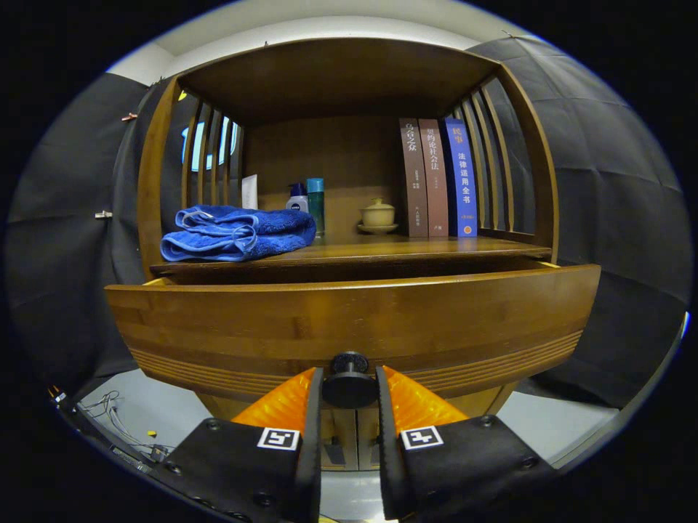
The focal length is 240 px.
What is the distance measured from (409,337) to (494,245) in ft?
0.675

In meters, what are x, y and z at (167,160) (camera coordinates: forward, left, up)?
(0.764, 0.843, 0.551)

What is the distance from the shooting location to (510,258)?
233 millimetres

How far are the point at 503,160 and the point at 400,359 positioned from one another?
37.4 cm

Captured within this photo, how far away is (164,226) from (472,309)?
117.7 cm

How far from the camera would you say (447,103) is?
1.310 ft

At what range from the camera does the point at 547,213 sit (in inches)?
8.70

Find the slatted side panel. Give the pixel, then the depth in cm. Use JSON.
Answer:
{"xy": [488, 160], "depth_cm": 34.2}

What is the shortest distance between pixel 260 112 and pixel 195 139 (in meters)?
0.202

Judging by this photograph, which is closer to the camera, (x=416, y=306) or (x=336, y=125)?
(x=416, y=306)

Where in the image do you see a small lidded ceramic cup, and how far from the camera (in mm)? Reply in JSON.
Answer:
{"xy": [377, 216], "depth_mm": 465}

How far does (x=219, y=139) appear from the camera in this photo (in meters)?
0.392

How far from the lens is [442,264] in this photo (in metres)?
0.234

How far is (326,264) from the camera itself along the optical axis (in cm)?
23.4

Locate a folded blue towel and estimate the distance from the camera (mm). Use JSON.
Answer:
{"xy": [236, 232], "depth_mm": 253}

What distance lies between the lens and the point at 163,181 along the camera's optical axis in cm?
78.5

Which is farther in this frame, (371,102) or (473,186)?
(371,102)

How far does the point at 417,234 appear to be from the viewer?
1.337 feet

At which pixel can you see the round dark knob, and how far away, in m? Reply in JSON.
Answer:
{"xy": [350, 379], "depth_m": 0.117}

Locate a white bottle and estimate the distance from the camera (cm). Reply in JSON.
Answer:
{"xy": [298, 197], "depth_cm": 49.7}

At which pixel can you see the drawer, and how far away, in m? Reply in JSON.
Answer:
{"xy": [353, 319], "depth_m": 0.149}

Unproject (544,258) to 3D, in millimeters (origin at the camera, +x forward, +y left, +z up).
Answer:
(229, -249, 7)

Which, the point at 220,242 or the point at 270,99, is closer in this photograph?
the point at 220,242
